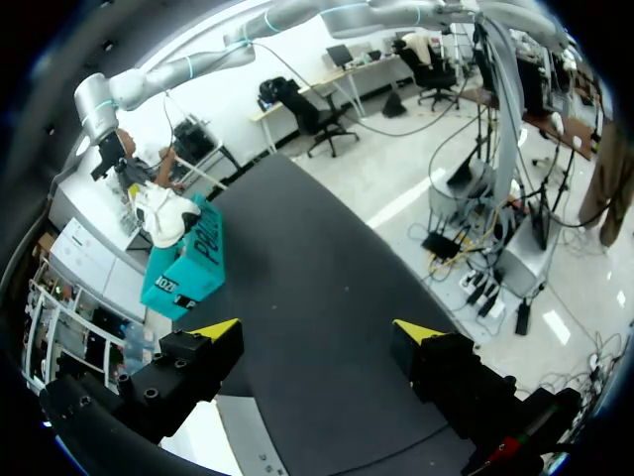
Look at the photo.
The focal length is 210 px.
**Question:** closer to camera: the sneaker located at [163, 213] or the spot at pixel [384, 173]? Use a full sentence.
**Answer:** When the sneaker located at [163, 213] and the spot at pixel [384, 173] are compared by distance to the camera, the closer is the sneaker located at [163, 213].

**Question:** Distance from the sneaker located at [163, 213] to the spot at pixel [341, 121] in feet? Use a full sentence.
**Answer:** The Euclidean distance from the spot at pixel [341, 121] to the sneaker located at [163, 213] measures 10.4 feet.

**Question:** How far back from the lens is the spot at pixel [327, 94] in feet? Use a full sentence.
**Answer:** The distance between the lens and the spot at pixel [327, 94] is 5.7 feet.

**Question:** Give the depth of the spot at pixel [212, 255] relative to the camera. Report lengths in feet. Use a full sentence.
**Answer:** The camera is separated from the spot at pixel [212, 255] by 1.9 feet.

